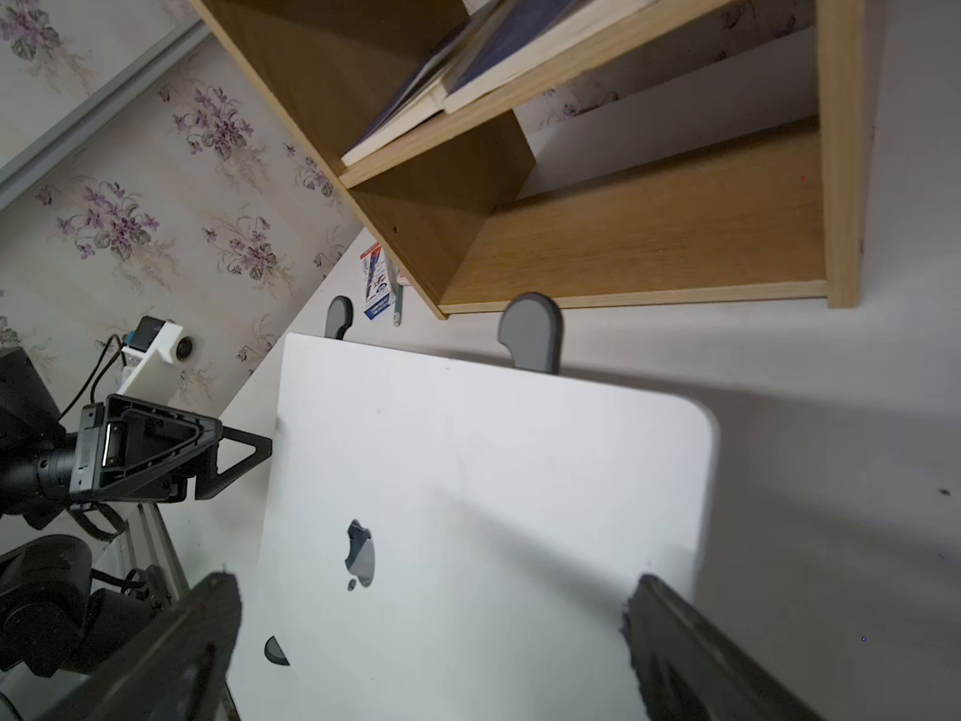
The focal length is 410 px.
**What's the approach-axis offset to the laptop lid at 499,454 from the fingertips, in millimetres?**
About 59 mm

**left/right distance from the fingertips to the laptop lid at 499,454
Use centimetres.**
2.8 cm right

